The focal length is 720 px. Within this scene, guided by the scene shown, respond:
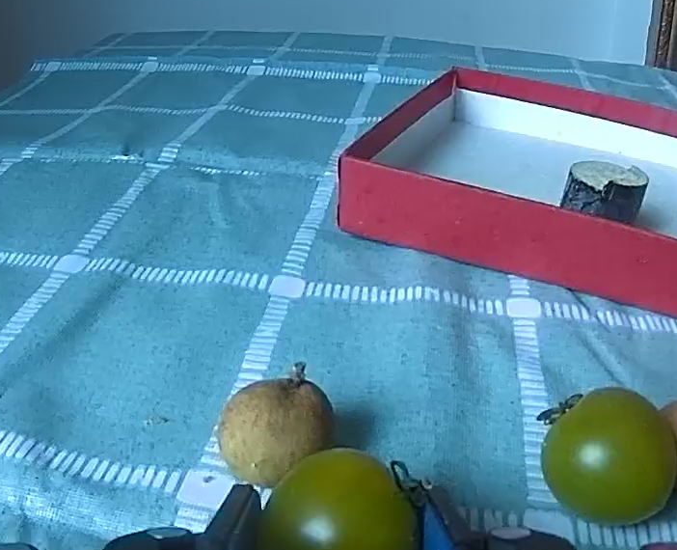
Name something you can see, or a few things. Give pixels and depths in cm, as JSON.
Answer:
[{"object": "green tomato", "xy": [337, 527], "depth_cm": 12.5}, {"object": "brown longan", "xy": [273, 427], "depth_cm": 17.2}, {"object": "red tray", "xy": [653, 271], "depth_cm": 25.2}]

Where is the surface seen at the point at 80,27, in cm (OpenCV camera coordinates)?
(-32.2, -31.5, 82.7)

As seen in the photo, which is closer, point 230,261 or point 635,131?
point 230,261

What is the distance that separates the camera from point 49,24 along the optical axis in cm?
81.8

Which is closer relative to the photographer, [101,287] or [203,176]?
[101,287]

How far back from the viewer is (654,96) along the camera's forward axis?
57.1cm

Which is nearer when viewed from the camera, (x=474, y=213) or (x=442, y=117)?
(x=474, y=213)

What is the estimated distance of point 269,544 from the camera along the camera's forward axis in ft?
0.42

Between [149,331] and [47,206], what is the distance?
0.414ft

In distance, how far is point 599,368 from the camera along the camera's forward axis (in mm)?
232

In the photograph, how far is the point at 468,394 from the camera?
218 mm

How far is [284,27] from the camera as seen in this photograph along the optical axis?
86.5 centimetres

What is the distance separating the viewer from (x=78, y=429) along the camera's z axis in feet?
0.64

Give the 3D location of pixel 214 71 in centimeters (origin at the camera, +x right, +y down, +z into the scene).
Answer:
(-9.8, -16.2, 55.1)

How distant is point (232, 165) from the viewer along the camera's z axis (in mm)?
375

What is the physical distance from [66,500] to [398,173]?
17.3cm

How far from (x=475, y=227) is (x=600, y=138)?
0.18 m

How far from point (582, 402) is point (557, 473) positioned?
0.02 metres
